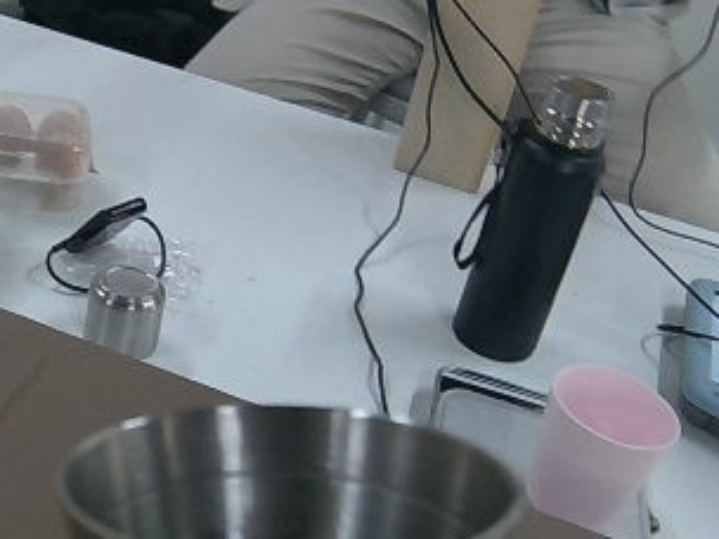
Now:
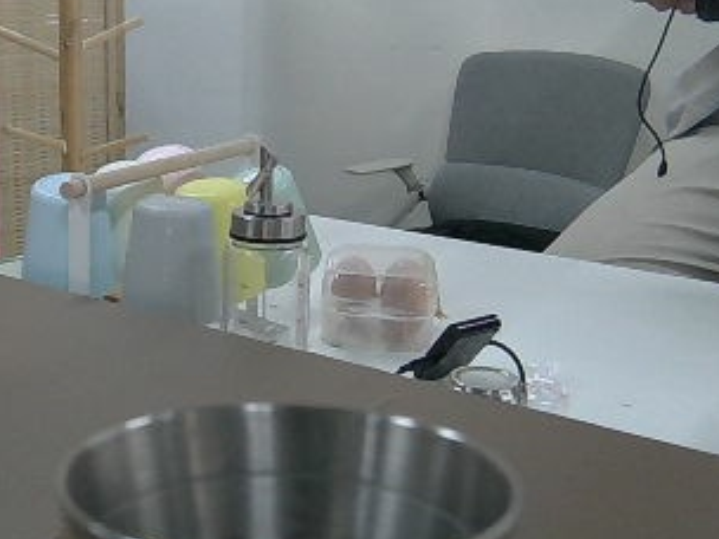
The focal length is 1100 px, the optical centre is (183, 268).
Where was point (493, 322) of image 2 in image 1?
[140, 206]
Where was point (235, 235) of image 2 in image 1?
out of view
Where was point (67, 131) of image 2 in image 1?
out of view
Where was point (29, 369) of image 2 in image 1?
out of view
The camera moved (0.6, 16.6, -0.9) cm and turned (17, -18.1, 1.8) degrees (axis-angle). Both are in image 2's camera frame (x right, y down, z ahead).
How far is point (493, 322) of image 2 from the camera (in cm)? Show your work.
In image 1: (140, 206)
Lens distortion: small
Without the rotation = (140, 206) rotated by (-17, 18.1, -1.8) degrees = (506, 540)
Shift in y = 540 - 322 = 218 px
Pixels from centre = 540 - 268 = 272 px
Depth = (focal length * move down - pixels from centre * move ahead) / shift = (1100 * 16.6 - 272 * (-0.9)) / 218 = (18260 - (-244.8)) / 218 = 18504.8 / 218 = 84.9 cm
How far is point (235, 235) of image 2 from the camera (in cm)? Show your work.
In image 1: out of view, so can't triangulate
Estimated depth: about 73.2 cm
